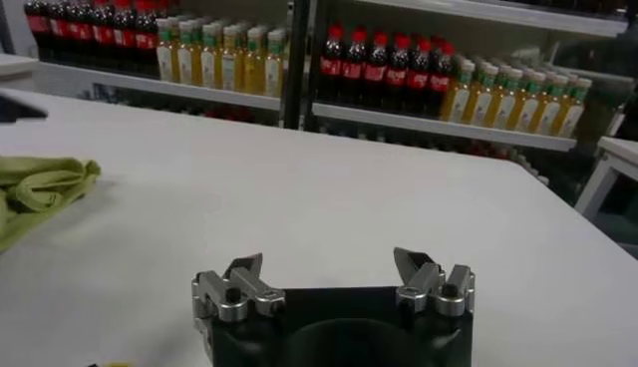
In camera coordinates, the clothes located at column 40, row 188 has a depth of 0.351m.
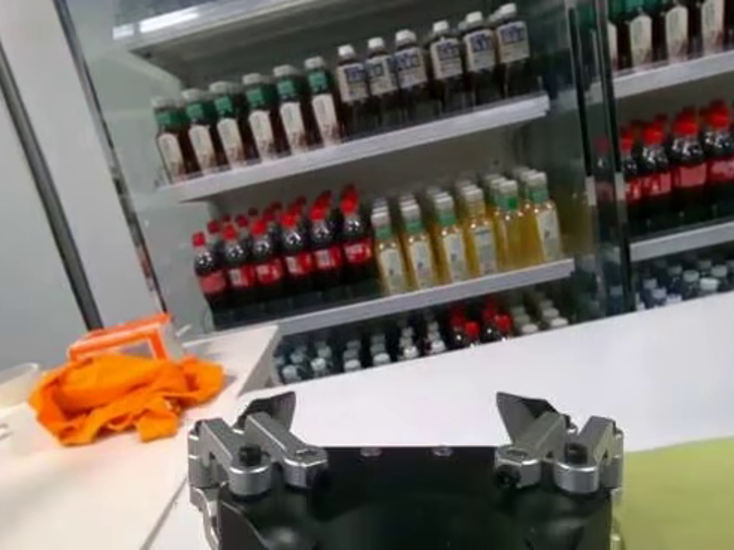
In camera coordinates, point column 677, row 501 has a depth of 0.328m.
